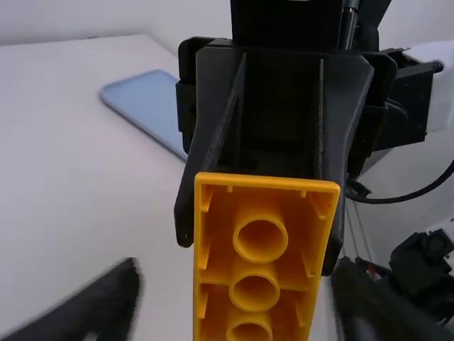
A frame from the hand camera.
From where the picture was taken, the yellow-orange block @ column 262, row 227 is about 7.3 cm away.
To aim the arm at the yellow-orange block, jog it 0.7 cm to the right and 2.8 cm up.
